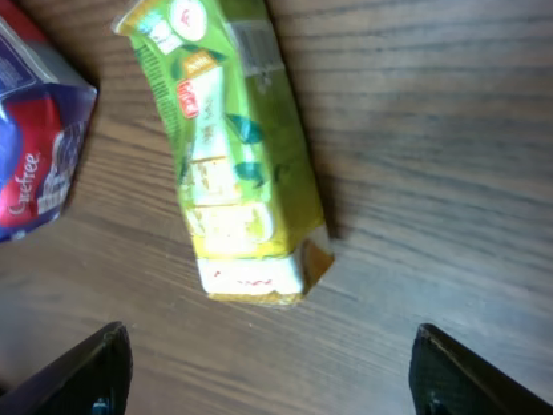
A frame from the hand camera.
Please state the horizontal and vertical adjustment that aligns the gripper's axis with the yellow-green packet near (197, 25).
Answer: 2.6 centimeters to the left / 6.0 centimeters up
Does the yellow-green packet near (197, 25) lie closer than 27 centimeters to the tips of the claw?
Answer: yes
